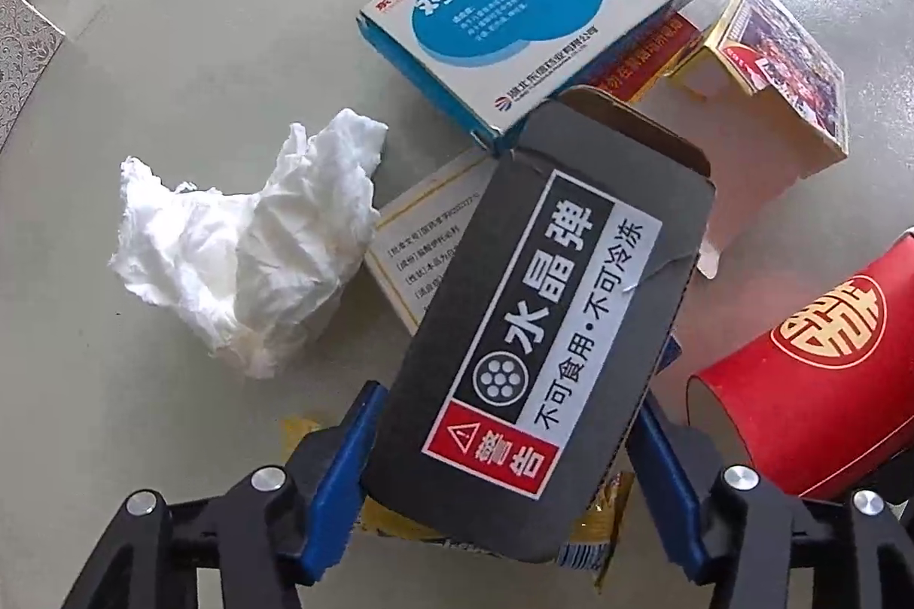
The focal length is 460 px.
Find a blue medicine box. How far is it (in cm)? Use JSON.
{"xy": [510, 13], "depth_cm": 11.2}
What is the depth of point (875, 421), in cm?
8.4
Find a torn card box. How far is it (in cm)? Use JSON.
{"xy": [781, 80], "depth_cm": 10.6}
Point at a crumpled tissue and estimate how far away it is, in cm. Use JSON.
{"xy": [245, 254], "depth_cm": 10.3}
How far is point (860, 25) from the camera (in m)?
0.167
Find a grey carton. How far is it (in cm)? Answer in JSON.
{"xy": [547, 306], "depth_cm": 9.4}
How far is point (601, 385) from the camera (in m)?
0.093
